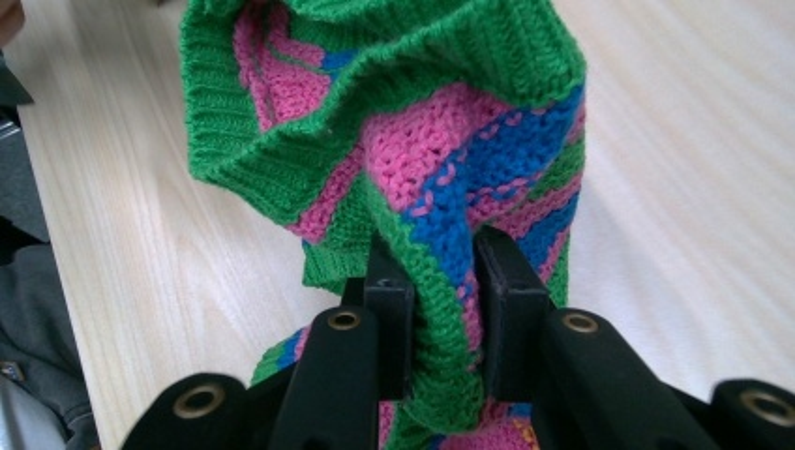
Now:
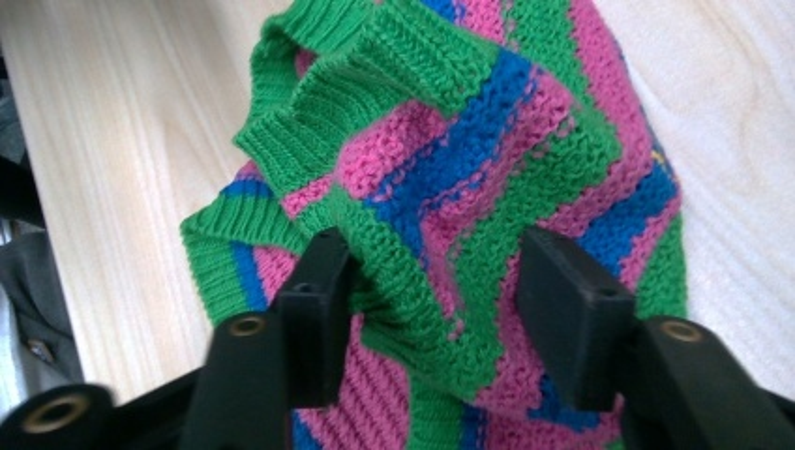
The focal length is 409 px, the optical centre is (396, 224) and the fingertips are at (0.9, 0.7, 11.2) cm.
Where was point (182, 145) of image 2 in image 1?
[172, 194]
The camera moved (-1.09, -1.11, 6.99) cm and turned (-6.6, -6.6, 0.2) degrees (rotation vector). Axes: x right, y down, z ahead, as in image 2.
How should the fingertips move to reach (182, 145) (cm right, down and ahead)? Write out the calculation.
Match in image 1: (172, 194)
Lens distortion: small
With the camera's turn undone = (172, 194) rotated by (6.6, 6.6, -0.2) degrees = (227, 150)
Disparity in x = 227 - 182 = 45 px
Pixels from centre = 227 - 396 = -169 px
Depth = (focal length * move right - pixels from centre * move ahead) / disparity = (409 * (-1.09) - (-169) * 6.99) / 45 = (-445.81 - (-1181.31)) / 45 = 735.5 / 45 = 16.3 cm
Right of the camera = (x - centre x) * depth / focal length = (182 - 396) * 16.3 / 409 = -8.5 cm
Down from the camera = (y - centre y) * depth / focal length = (145 - 224) * 16.3 / 409 = -3.1 cm
From the fingertips = (right, down, depth) - fingertips = (-8.5, -3.1, 16.3) - (0.9, 0.7, 11.2) = (-9.4, -3.8, 5.1) cm
Between the fingers? no
